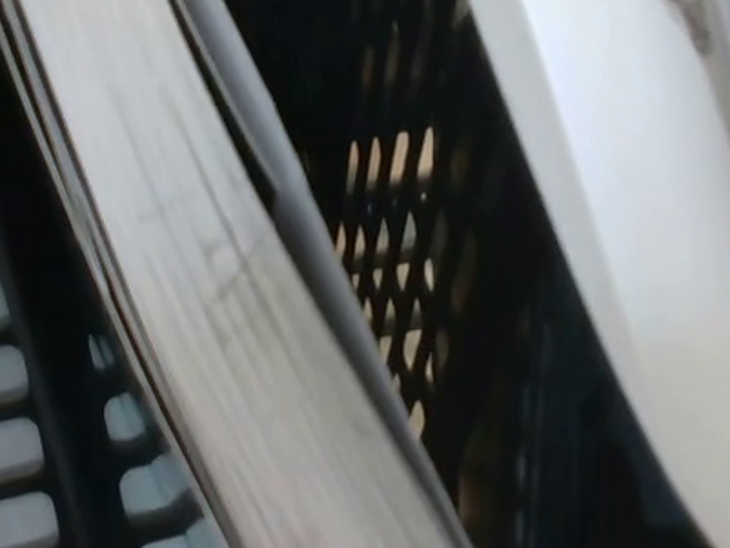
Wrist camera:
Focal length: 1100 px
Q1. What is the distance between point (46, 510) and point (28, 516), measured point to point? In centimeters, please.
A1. 0.6cm

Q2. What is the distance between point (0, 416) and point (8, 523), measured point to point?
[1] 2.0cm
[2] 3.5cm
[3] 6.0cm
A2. [2] 3.5cm

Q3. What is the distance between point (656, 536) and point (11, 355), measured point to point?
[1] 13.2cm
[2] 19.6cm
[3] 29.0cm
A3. [3] 29.0cm

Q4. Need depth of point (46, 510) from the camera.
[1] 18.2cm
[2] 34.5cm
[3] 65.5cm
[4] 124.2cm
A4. [2] 34.5cm

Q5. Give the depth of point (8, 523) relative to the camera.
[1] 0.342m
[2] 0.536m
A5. [1] 0.342m

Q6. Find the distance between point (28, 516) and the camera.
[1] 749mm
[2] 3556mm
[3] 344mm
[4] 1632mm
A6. [3] 344mm

